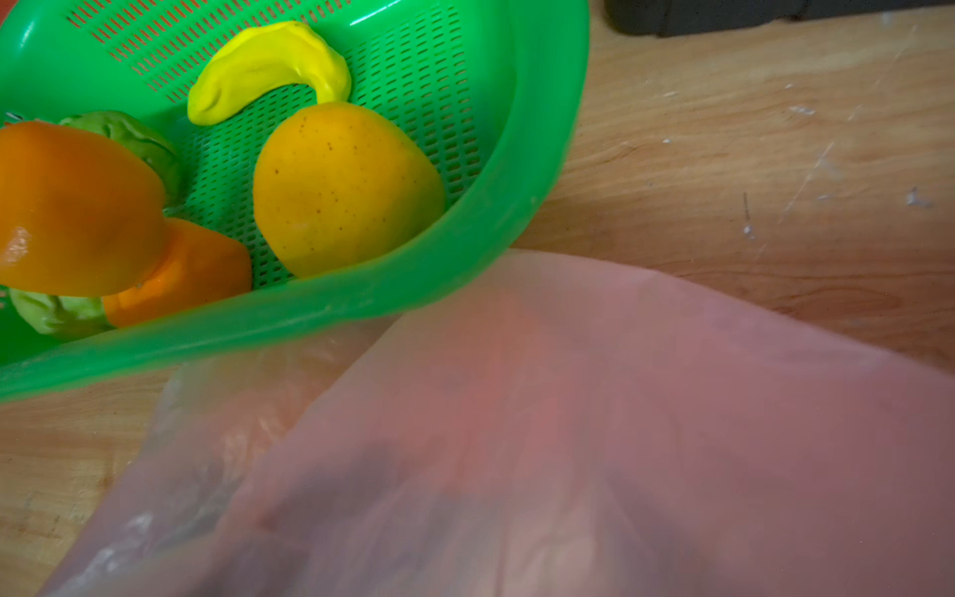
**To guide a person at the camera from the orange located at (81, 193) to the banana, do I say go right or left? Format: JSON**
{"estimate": "right"}

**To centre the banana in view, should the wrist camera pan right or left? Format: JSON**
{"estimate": "left"}

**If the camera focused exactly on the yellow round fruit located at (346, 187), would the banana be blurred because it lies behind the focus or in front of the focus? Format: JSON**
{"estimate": "behind the focus"}

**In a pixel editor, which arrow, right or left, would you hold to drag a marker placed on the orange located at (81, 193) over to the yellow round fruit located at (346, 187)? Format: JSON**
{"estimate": "right"}

